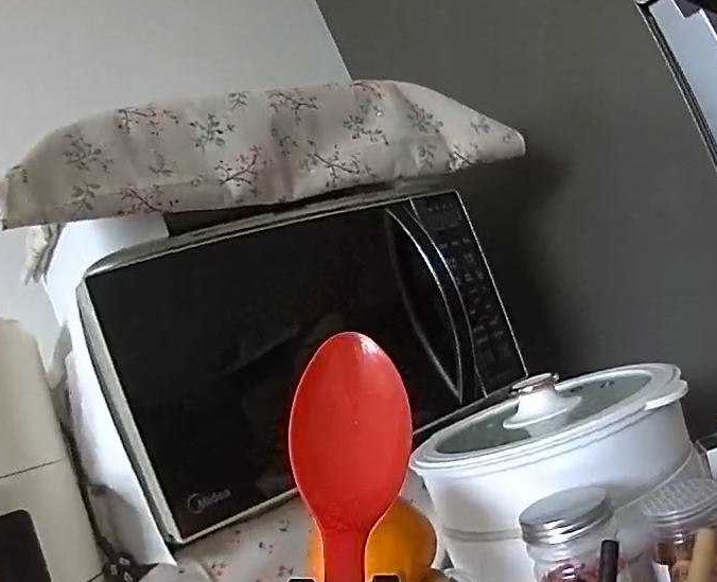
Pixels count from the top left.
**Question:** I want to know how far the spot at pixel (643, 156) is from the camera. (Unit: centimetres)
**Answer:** Roughly 74.6 centimetres.

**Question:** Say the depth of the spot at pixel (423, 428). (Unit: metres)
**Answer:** Depth: 0.654 metres.

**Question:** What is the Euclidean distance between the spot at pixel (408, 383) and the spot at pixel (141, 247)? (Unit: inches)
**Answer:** My estimate is 11.9 inches.

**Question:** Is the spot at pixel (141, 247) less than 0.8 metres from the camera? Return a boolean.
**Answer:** True

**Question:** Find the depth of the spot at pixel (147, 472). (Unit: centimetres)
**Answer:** Approximately 50.2 centimetres.

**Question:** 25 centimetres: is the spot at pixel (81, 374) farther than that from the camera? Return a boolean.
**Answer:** True

